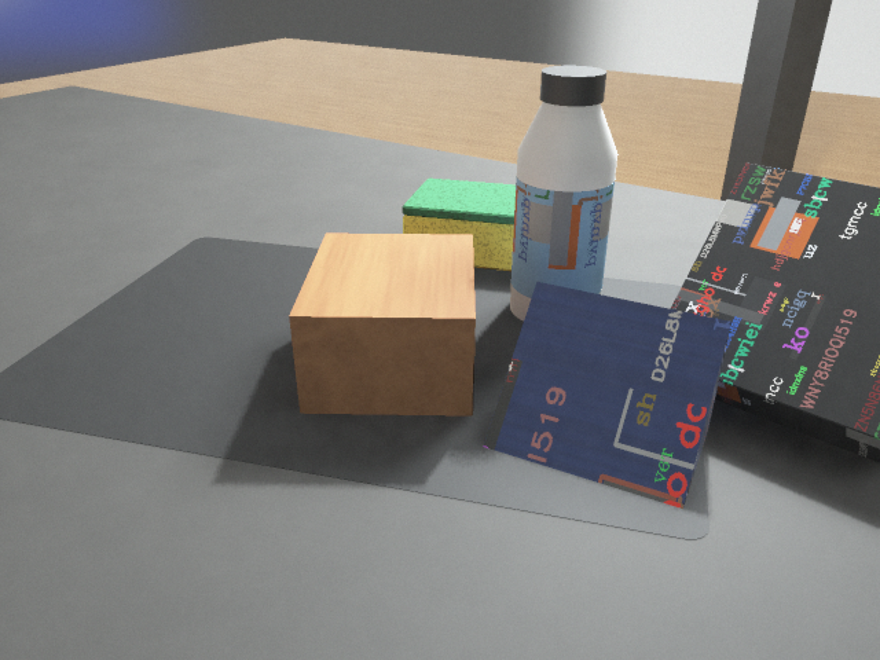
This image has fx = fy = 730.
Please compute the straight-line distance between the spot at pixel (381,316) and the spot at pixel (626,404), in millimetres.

101

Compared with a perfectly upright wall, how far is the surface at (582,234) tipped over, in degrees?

0

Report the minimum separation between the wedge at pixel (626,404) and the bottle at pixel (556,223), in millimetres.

55

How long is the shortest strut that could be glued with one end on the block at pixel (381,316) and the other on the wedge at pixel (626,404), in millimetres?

13

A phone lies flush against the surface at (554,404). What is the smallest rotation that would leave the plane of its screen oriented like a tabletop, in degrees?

45

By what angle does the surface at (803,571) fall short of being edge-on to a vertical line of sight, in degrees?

90

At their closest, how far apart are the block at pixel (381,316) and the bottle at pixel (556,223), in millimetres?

23

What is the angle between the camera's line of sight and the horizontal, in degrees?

29

